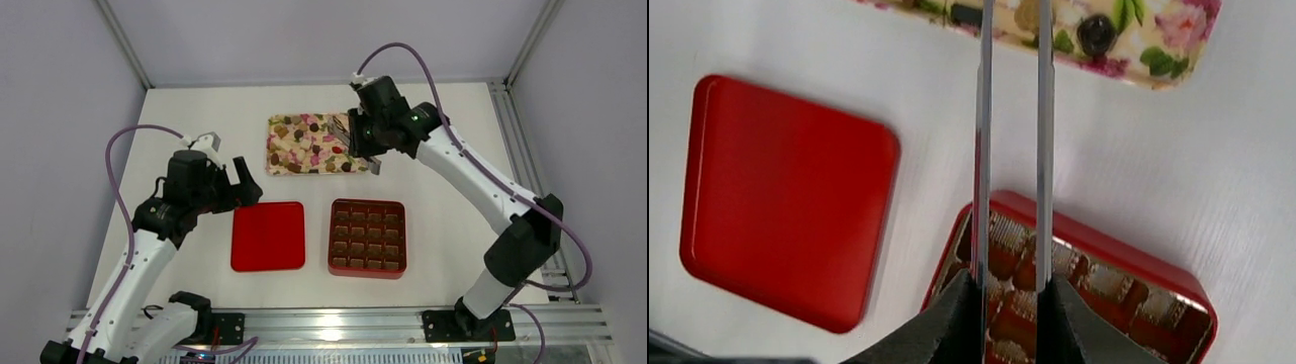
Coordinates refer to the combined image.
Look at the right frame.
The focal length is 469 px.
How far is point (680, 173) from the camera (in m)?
0.415
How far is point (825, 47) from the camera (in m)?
0.364
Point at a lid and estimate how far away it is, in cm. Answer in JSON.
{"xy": [785, 201], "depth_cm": 39.6}
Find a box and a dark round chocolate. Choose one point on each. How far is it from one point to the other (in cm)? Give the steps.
Box: pixel (1112, 250), depth: about 31.0 cm
Dark round chocolate: pixel (1095, 34), depth: about 30.8 cm
Difference across the image: about 14.3 cm
Depth difference = 31.0 - 30.8 = 0.2 cm
Distance = sqrt(difference across the image^2 + depth difference^2) = sqrt(14.3^2 + 0.2^2) = 14.3 cm
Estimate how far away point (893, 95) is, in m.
0.360
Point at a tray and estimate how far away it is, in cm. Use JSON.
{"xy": [1174, 8], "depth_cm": 30.7}
